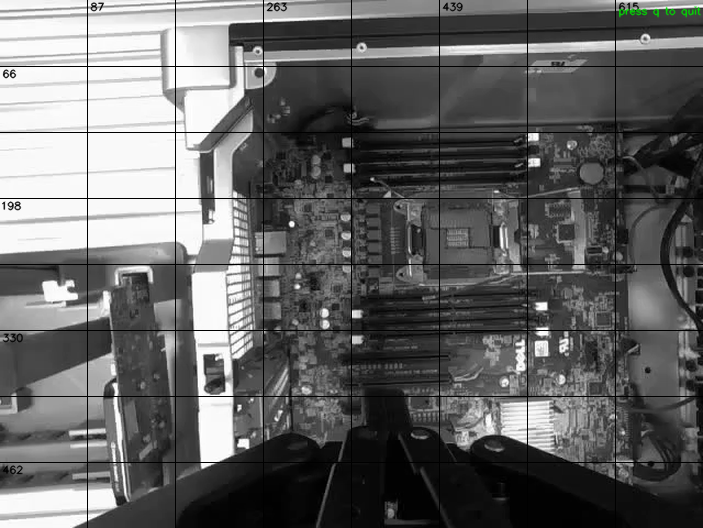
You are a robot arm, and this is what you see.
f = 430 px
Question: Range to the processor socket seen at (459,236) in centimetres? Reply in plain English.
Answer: 35.5 centimetres, roughly.

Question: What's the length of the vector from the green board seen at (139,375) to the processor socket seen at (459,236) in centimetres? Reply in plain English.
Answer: roughly 27.1 centimetres

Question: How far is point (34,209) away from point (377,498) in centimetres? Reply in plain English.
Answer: Around 42.7 centimetres.

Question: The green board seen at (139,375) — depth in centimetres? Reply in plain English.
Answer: 32.1 centimetres.

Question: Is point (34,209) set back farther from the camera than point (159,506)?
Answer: yes

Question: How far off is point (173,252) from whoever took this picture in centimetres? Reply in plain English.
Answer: That's 37.6 centimetres.

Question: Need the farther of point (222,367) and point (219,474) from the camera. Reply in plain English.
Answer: Point (222,367) is more distant.

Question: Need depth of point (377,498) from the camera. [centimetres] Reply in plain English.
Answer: That's 7.9 centimetres.

